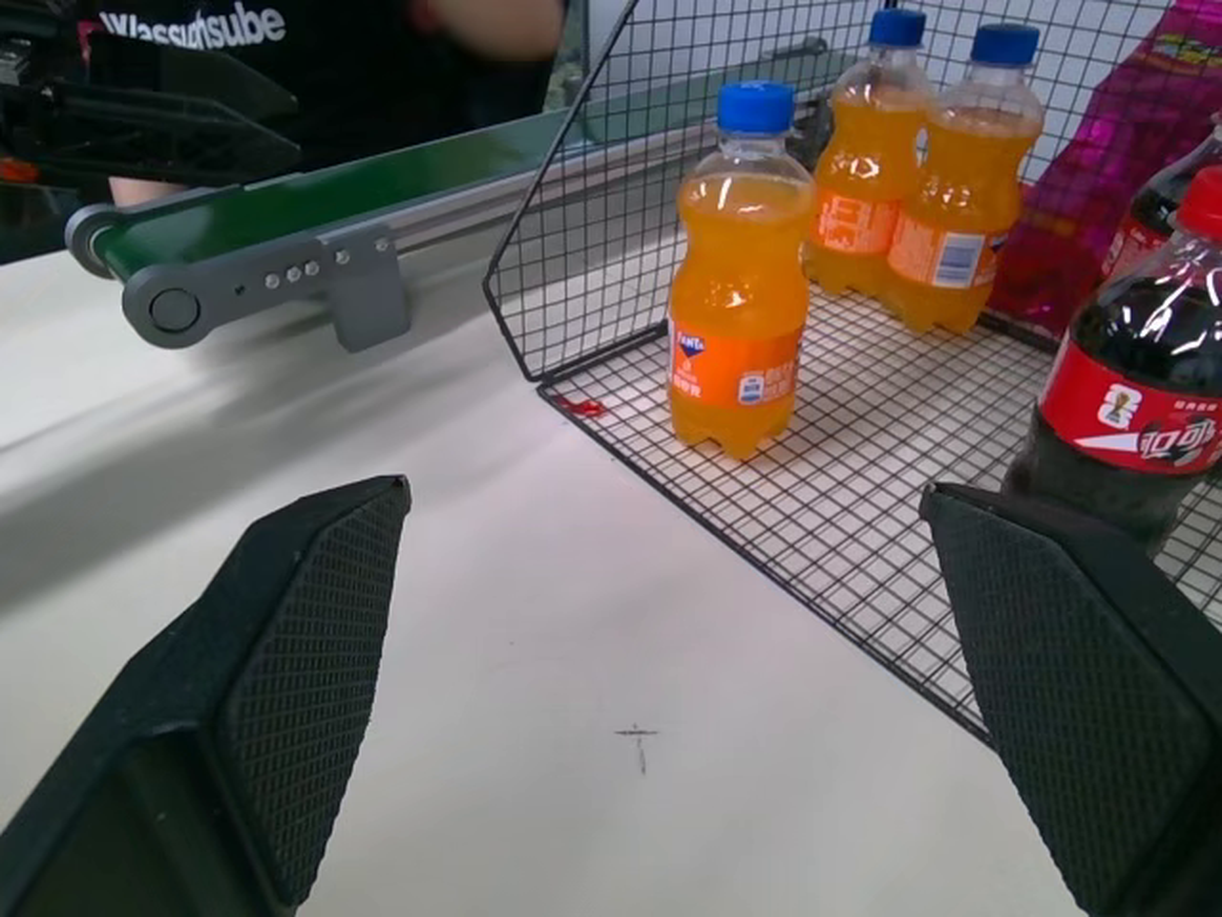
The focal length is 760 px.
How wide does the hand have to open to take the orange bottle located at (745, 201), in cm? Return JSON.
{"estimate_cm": 5.0}
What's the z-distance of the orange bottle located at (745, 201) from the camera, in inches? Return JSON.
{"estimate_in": 11.6}
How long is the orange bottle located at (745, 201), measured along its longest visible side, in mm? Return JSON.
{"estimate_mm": 157}
